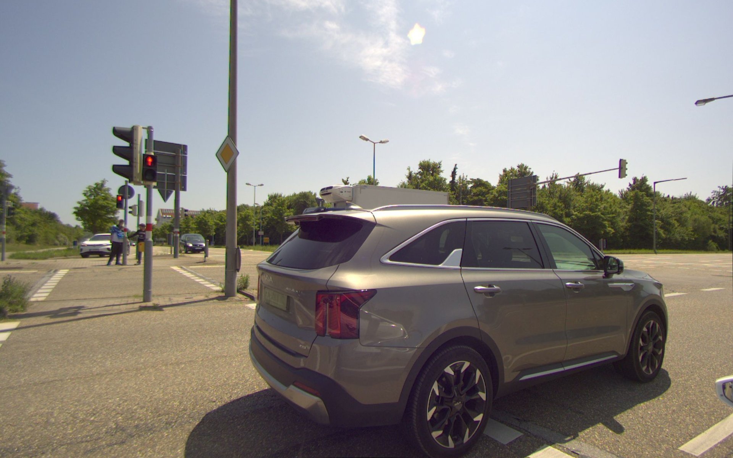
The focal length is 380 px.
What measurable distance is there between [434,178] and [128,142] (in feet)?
148

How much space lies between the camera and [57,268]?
518 inches

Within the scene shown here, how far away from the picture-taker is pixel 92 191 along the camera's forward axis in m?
35.2

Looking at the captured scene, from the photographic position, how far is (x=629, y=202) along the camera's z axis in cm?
5425

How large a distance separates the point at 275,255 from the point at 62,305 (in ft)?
23.5

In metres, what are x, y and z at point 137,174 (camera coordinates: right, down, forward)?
(-4.70, -1.12, 7.62)

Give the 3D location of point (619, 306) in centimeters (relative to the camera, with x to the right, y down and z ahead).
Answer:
(244, 70, 366)

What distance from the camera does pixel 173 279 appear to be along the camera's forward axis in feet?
36.1

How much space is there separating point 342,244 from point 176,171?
2338 centimetres

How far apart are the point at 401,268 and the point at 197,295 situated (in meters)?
7.09

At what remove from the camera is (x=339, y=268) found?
2.26 meters

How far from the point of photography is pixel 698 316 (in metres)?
7.12

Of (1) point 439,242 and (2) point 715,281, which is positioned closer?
(1) point 439,242

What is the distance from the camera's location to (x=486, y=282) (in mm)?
2762

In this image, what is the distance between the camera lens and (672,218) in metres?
61.2

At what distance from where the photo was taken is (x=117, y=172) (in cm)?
765

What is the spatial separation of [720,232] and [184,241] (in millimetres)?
85766

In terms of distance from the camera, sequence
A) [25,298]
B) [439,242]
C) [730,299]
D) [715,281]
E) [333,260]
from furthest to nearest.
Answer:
[715,281] > [730,299] > [25,298] > [439,242] > [333,260]

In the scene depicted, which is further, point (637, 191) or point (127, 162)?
point (637, 191)

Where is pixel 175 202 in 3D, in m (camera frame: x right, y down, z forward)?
(-11.52, -1.69, 22.39)

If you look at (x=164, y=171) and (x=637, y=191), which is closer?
(x=164, y=171)

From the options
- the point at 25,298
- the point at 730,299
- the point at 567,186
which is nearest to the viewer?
the point at 25,298

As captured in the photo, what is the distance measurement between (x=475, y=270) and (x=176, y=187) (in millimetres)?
23297
